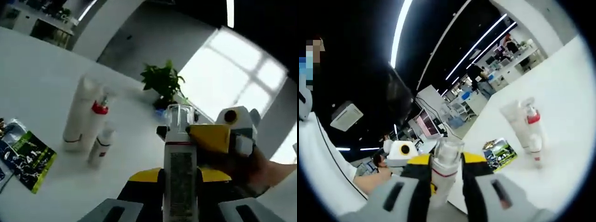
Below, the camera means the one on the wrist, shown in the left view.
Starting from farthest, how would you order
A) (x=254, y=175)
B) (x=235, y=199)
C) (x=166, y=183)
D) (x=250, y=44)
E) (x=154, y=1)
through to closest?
1. (x=154, y=1)
2. (x=250, y=44)
3. (x=254, y=175)
4. (x=166, y=183)
5. (x=235, y=199)

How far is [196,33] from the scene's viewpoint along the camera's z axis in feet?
7.361

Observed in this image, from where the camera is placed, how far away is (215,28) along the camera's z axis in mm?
2061

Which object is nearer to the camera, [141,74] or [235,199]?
[235,199]

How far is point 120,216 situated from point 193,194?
6.1 centimetres

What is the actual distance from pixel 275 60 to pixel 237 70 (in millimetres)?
833

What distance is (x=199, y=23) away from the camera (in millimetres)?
2214

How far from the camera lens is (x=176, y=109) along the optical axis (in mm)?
123

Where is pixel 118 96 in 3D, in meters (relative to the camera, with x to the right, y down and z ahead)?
(-0.186, -0.088, 0.805)

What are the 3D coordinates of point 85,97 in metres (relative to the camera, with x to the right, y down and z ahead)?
(-0.120, -0.025, 0.235)

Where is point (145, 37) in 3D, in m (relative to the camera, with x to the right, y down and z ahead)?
(-0.144, -1.648, 2.746)

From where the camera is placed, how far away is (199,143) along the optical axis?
0.348 ft

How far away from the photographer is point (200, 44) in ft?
7.239

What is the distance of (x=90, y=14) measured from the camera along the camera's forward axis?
6.485 ft

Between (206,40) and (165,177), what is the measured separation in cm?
270.8

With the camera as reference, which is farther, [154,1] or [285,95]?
[154,1]

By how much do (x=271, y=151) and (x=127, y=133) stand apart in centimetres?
235.3

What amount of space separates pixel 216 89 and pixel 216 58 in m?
0.583

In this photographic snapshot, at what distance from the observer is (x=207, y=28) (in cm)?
214.2

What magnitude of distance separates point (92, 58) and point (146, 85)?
226.5 cm

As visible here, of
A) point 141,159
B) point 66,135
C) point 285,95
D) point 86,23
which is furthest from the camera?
point 86,23

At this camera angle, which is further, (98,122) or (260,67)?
(260,67)

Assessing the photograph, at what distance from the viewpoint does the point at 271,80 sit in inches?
60.35
